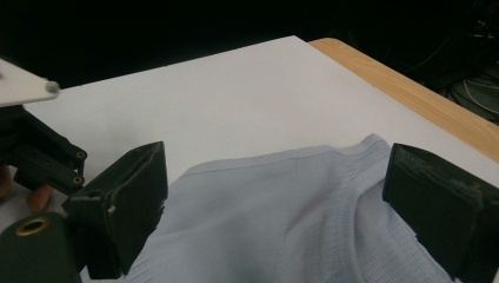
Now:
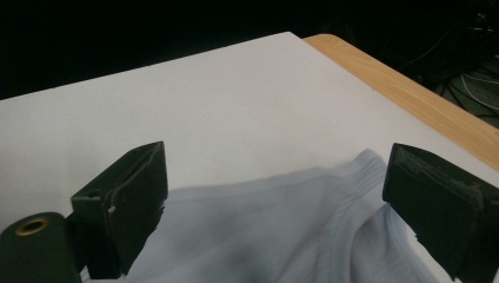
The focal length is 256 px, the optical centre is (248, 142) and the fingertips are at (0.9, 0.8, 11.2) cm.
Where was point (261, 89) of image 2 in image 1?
[269, 85]
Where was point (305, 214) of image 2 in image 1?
[313, 183]
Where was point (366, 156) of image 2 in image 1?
[371, 139]
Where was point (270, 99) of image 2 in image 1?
[277, 94]
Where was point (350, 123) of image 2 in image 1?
[352, 114]
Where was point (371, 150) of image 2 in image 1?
[376, 134]
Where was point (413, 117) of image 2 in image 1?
[411, 110]
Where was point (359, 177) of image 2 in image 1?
[363, 156]
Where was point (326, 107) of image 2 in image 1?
[330, 101]
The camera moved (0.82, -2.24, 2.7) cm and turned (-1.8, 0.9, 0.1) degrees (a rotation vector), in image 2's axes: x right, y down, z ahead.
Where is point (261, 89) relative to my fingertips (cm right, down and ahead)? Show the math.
Same point in image 1: (269, 85)
Lens distortion: small
Without the rotation = (269, 85) rotated by (1.8, -0.9, -0.1) degrees = (265, 77)
Parallax in y = 77 - 89 = -12 px
Pixels from centre = 77 - 142 = -65 px
Depth = (focal length × move down - pixels from centre × move ahead) / parallax = (256 × (-2.24) - (-65) × 2.7) / (-12) = (-573.44 - (-175.5)) / (-12) = -397.94 / (-12) = 33.2 cm
Right of the camera = (x - centre x) × depth / focal length = (261 - 248) × 33.2 / 256 = 1.7 cm
Down from the camera = (y - centre y) × depth / focal length = (89 - 142) × 33.2 / 256 = -6.9 cm
From the fingertips = (right, down, depth) - fingertips = (1.7, -6.9, 33.2) - (0.9, 0.8, 11.2) = (0.8, -7.7, 22.0) cm
Between the fingers? no
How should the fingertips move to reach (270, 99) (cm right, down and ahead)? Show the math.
Same point in image 1: (277, 94)
Lens distortion: small, but the shift is too small to rely on once the turn is undone
Depth ≈ 32.3 cm
Right of the camera = (x - centre x) × depth / focal length = (270 - 248) × 32.3 / 256 = 2.8 cm
Down from the camera = (y - centre y) × depth / focal length = (99 - 142) × 32.3 / 256 = -5.4 cm
From the fingertips = (right, down, depth) - fingertips = (2.8, -5.4, 32.3) - (0.9, 0.8, 11.2) = (1.9, -6.2, 21.1) cm
Between the fingers? no
